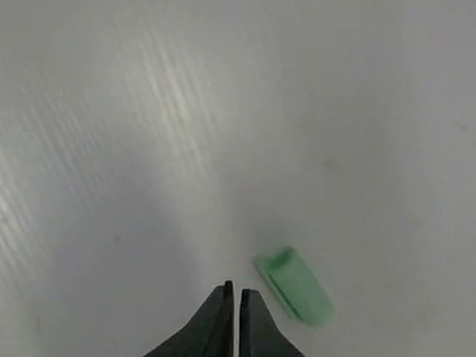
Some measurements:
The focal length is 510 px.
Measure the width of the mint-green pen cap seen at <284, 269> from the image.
Approximately 2 cm.
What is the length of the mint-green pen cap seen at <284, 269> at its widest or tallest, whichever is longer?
Approximately 4 cm.
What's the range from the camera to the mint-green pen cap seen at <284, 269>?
Approximately 25 cm.
